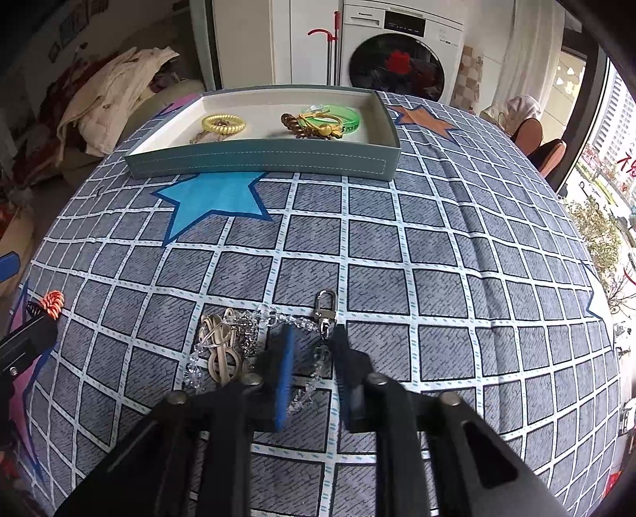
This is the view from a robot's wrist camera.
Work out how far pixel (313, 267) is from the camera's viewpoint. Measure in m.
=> 0.154 m
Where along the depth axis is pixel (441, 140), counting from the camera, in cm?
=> 27.2 cm
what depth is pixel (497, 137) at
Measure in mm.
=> 323 mm
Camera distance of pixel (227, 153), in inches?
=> 7.6 in
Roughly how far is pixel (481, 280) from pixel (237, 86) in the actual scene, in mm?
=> 1196 mm
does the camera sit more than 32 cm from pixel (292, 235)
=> no
